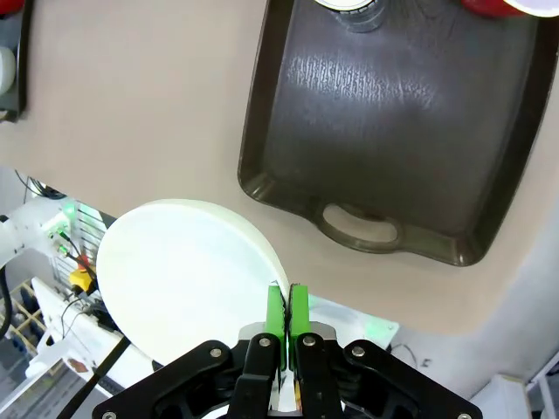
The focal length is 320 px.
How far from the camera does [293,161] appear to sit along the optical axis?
34.6 cm

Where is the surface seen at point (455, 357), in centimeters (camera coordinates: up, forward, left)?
(-77.7, 145.1, -94.6)

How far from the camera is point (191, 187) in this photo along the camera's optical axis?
1.325 ft

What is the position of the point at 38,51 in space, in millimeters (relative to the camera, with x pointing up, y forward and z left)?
(301, 393, 445)

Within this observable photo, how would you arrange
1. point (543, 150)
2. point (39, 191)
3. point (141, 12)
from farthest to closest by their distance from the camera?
point (39, 191) → point (141, 12) → point (543, 150)

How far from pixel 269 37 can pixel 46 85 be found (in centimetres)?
43.3

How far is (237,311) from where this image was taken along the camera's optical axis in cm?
18.1

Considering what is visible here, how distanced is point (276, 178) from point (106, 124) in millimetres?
274

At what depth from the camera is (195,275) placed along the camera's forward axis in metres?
0.176

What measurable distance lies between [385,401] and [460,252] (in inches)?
11.08

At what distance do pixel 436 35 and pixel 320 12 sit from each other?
11.5cm

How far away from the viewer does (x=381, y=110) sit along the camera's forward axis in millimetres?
293

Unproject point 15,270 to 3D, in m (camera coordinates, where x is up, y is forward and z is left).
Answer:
(-0.628, 2.722, 3.147)

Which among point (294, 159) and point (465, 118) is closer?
point (465, 118)

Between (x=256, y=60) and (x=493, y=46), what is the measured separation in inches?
9.33

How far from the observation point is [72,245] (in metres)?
0.756

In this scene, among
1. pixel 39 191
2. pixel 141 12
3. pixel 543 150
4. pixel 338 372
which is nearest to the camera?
pixel 338 372

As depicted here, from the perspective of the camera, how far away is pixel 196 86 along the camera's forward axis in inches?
13.51

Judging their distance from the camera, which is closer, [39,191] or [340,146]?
[340,146]

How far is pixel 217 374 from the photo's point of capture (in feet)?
0.304

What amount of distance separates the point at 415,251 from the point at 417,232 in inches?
0.93

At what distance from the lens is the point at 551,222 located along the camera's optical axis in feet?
3.302

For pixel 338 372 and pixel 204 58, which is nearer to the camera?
pixel 338 372
